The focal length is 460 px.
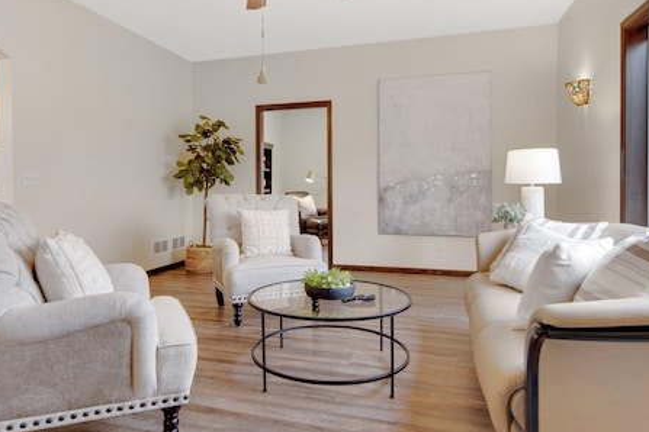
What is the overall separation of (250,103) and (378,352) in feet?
12.9

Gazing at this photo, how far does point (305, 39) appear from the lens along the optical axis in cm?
513

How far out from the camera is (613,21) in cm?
328

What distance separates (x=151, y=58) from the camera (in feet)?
16.8

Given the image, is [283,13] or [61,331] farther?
[283,13]

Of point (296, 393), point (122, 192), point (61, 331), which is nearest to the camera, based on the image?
point (61, 331)

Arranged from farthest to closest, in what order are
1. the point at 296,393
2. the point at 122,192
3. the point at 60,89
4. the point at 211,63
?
the point at 211,63
the point at 122,192
the point at 60,89
the point at 296,393

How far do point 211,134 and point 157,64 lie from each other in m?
1.05

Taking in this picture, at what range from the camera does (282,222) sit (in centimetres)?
390

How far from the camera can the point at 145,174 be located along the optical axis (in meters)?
5.11

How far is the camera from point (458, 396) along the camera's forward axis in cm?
232

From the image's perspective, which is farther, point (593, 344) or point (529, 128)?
point (529, 128)

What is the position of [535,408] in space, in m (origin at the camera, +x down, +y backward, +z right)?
(0.49, -1.26, 0.54)

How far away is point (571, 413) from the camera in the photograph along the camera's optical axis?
125 centimetres

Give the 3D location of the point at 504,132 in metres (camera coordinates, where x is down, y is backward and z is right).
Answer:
(-0.92, -5.05, 1.95)

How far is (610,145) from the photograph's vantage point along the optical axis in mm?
3437

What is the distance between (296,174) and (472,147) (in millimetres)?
4605

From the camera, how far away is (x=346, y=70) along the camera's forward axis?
17.8 ft

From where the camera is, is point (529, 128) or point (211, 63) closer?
point (529, 128)

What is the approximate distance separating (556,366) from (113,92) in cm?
459

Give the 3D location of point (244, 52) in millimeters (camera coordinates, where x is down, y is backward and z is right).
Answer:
(-2077, -5589, -1024)

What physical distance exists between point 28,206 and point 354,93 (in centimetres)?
362

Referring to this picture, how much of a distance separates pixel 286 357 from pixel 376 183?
10.0ft
